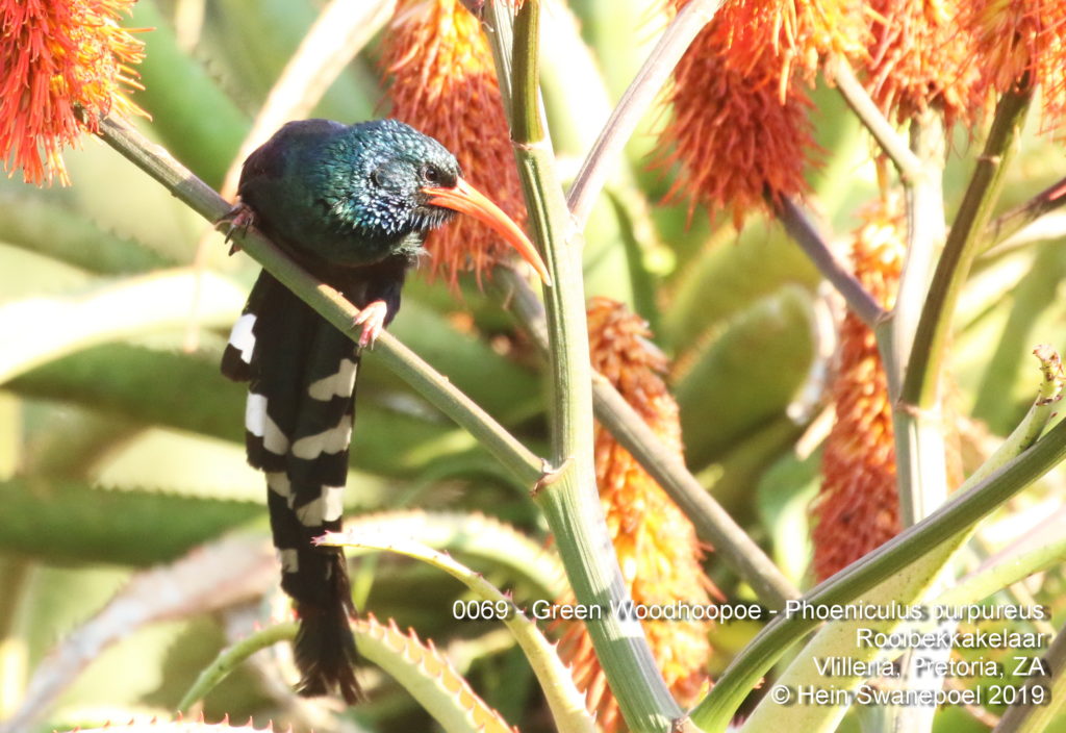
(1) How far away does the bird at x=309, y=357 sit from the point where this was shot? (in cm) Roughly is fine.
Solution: 95
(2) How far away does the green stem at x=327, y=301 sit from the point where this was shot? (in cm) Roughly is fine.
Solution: 72
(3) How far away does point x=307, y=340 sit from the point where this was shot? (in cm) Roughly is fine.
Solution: 95
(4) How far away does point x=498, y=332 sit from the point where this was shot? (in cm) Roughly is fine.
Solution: 129
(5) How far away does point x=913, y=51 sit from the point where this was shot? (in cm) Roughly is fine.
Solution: 82
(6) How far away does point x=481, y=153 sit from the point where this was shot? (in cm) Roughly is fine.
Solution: 89
